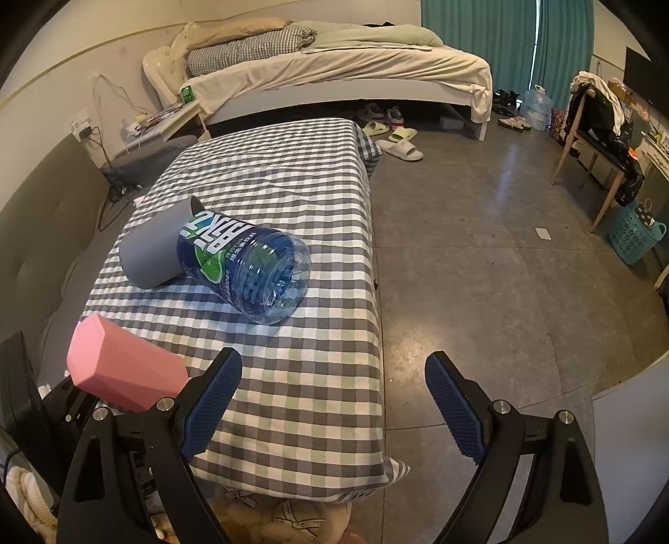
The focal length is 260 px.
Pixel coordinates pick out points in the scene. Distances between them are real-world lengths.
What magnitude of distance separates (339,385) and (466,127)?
194.5 cm

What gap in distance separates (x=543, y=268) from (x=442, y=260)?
456mm

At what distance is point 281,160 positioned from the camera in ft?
1.197

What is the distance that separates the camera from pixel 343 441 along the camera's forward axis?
0.151 m

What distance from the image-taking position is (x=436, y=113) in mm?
1546

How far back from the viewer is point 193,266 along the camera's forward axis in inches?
7.69

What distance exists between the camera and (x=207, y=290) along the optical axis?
0.778ft

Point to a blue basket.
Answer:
[636,234]

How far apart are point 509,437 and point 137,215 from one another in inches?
20.28

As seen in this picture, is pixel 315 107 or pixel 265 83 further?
pixel 315 107

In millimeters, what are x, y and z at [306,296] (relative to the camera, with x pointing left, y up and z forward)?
(23, -13, 222)

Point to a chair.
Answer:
(598, 148)

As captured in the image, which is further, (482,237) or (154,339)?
(482,237)

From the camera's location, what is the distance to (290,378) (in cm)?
18.1

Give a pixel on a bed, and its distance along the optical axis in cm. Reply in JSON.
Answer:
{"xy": [335, 75], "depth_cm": 112.5}

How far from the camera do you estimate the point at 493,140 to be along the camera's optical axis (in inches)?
53.24

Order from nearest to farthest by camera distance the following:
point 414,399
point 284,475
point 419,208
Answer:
1. point 284,475
2. point 414,399
3. point 419,208

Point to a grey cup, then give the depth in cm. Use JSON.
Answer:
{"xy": [155, 247], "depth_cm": 20.3}

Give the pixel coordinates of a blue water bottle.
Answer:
[251,272]

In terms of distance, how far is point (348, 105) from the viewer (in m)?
1.536

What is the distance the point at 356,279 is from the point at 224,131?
1.801 meters

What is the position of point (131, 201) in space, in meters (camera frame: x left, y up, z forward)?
(0.826, 0.323, 0.779)
